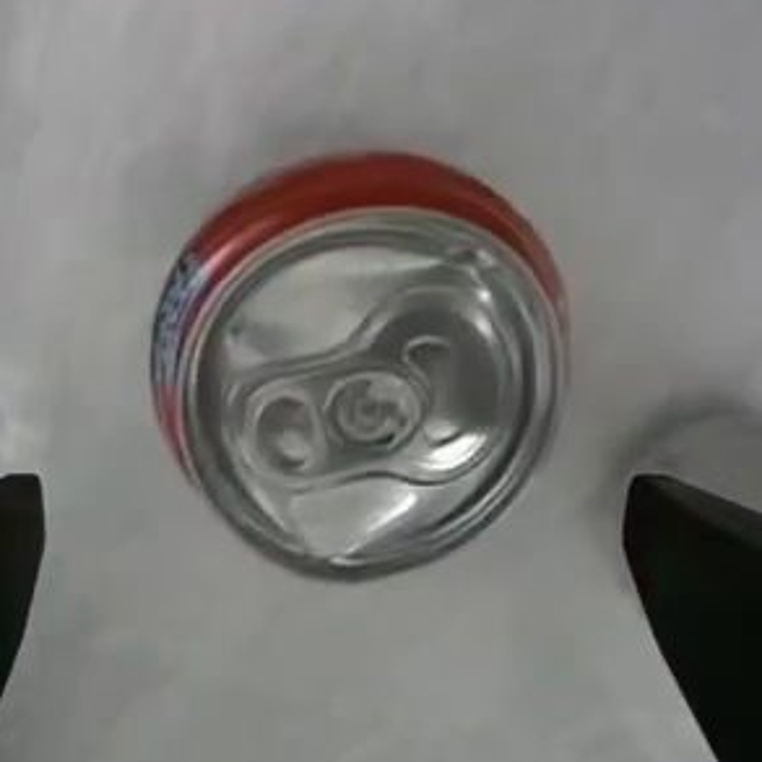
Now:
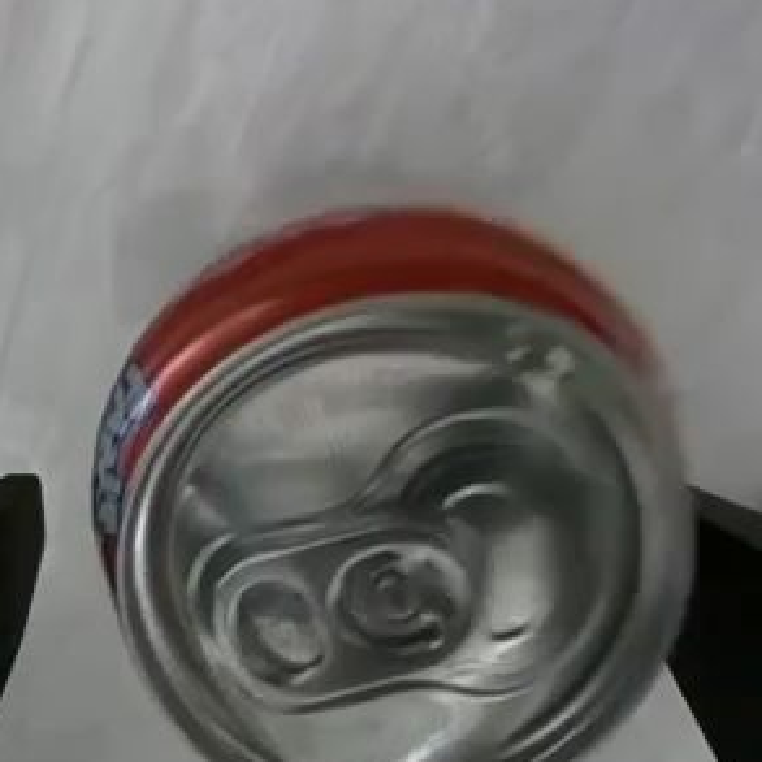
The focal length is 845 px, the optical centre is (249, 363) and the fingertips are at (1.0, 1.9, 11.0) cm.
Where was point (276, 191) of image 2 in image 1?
[259, 141]
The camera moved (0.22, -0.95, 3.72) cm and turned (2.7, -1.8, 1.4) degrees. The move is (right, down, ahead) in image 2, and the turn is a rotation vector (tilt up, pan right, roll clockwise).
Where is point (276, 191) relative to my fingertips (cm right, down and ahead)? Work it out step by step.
Match in image 1: (259, 141)
Lens distortion: small
With the camera's turn undone = (259, 141) rotated by (-2.7, 1.8, -1.4) degrees = (280, 182)
Disparity in y = 182 - 191 = -9 px, too small to triangulate
Depth ≈ 18.6 cm
Right of the camera = (x - centre x) * depth / focal length = (276 - 249) * 18.6 / 845 = 0.6 cm
Down from the camera = (y - centre y) * depth / focal length = (191 - 363) * 18.6 / 845 = -3.8 cm
From the fingertips = (right, down, depth) - fingertips = (0.6, -3.8, 18.6) - (1.0, 1.9, 11.0) = (-0.4, -5.7, 7.6) cm
Between the fingers? no
